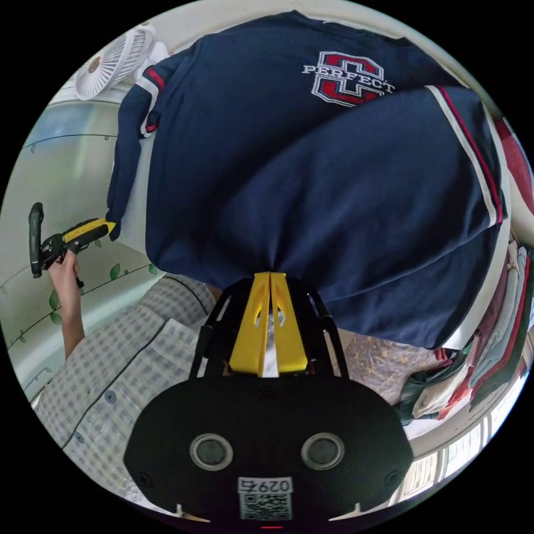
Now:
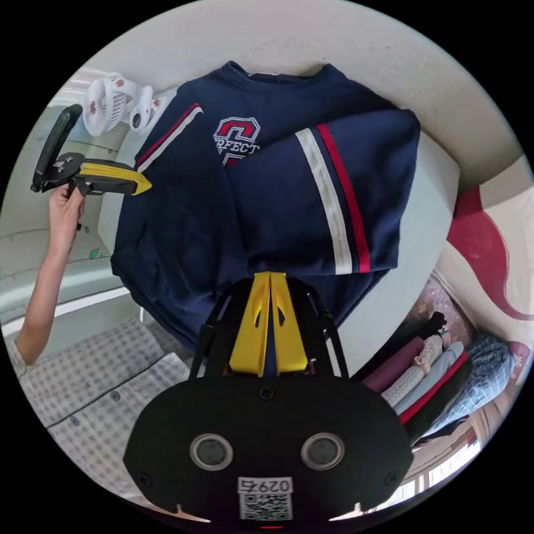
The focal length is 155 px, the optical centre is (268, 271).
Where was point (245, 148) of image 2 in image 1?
[378, 84]
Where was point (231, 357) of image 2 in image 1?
on the gripper
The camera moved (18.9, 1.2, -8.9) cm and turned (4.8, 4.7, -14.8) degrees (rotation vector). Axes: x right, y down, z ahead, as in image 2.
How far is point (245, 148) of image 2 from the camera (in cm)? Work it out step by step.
Match in image 1: (378, 84)
Lens distortion: too large to triangulate
Depth ≈ 17.4 cm
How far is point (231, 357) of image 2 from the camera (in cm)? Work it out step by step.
Match in image 1: it moves with the camera, so can't triangulate
Depth ≈ 6.1 cm
